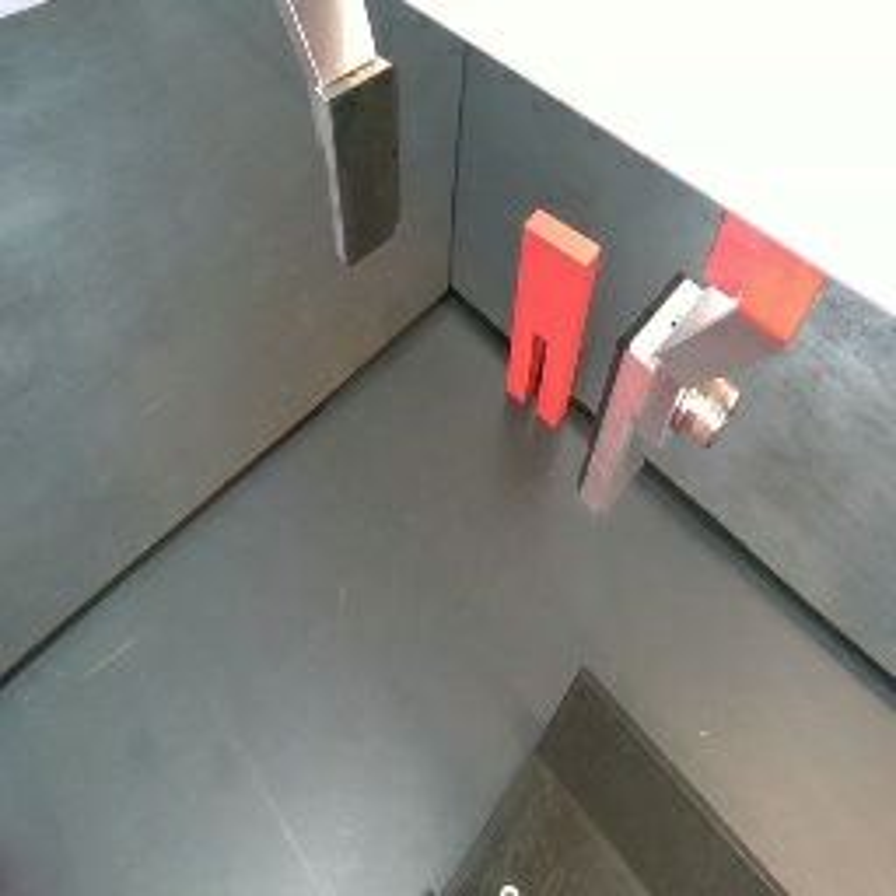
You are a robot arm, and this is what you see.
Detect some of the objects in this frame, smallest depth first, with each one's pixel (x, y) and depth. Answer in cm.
black plastic tray: [596, 810]; 24.7 cm
red wooden block: [558, 267]; 29.3 cm

